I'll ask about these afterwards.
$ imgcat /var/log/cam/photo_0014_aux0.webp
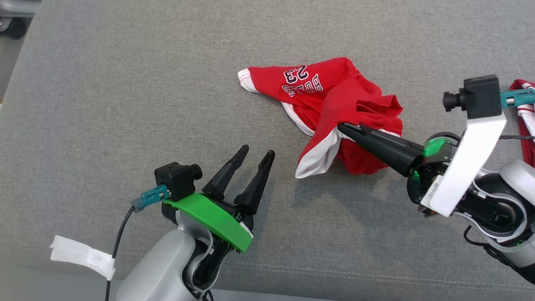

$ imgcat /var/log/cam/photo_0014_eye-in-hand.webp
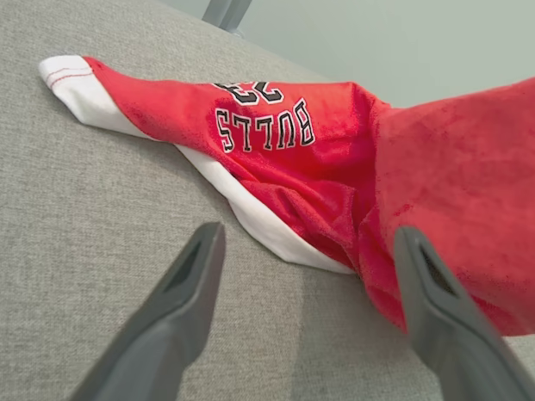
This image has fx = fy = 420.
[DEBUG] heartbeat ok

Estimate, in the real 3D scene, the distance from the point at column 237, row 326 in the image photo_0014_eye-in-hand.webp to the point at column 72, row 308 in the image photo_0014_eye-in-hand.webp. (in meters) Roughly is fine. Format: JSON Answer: {"value_m": 0.07}
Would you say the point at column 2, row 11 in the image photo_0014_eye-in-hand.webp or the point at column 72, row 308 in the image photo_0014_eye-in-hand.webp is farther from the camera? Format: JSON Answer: {"value": "point at column 2, row 11 in the image photo_0014_eye-in-hand.webp"}
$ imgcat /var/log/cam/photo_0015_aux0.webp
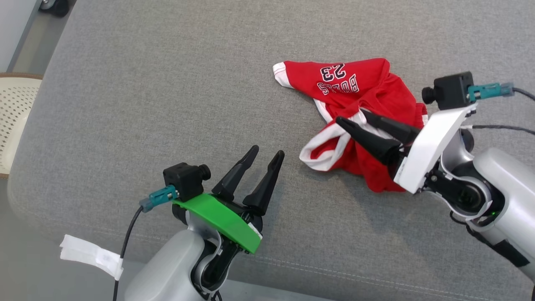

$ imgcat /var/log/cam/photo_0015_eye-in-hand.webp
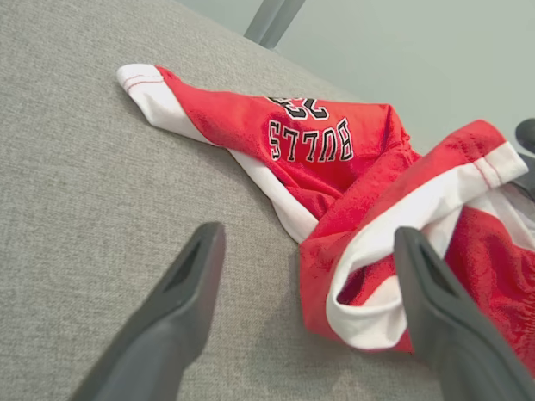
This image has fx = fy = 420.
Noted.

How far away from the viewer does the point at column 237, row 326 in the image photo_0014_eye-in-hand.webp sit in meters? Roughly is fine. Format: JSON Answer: {"value_m": 0.18}
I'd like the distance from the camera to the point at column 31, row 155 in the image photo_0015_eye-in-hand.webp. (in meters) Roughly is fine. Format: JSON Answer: {"value_m": 0.18}
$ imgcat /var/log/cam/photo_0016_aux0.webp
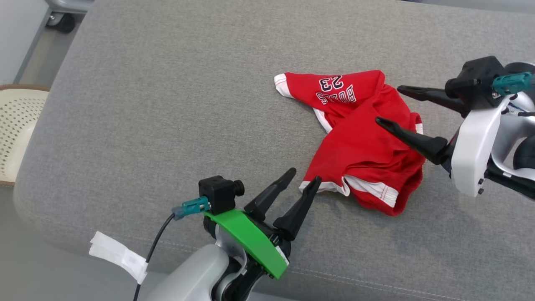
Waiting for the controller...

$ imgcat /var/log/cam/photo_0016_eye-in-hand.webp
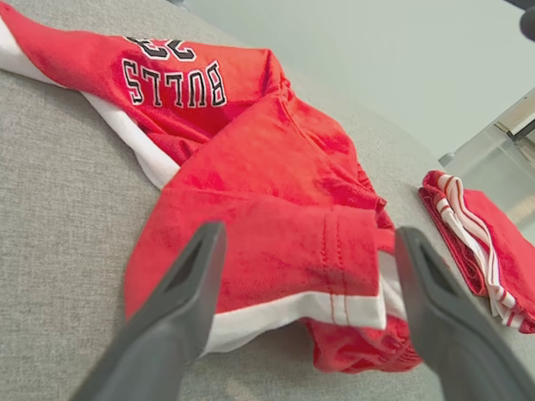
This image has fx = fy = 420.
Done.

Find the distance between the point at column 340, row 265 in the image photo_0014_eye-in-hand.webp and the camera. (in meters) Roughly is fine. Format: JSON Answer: {"value_m": 0.23}
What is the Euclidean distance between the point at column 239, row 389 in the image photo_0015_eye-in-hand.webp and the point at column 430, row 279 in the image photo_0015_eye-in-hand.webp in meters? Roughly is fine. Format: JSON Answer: {"value_m": 0.11}
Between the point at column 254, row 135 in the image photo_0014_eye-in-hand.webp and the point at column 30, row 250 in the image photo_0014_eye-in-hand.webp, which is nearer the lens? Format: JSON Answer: {"value": "point at column 30, row 250 in the image photo_0014_eye-in-hand.webp"}
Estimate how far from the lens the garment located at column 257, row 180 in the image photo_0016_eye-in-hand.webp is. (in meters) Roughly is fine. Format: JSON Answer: {"value_m": 0.20}
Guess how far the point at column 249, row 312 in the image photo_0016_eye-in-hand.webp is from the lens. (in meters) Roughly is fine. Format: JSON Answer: {"value_m": 0.14}
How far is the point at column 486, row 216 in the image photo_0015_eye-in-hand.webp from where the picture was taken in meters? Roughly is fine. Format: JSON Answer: {"value_m": 0.17}
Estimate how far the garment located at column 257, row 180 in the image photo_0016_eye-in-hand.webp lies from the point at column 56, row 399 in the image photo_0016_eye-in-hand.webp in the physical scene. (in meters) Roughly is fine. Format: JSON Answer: {"value_m": 0.12}
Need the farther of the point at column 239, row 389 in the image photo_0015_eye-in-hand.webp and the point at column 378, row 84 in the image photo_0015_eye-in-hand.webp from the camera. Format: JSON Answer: {"value": "point at column 378, row 84 in the image photo_0015_eye-in-hand.webp"}
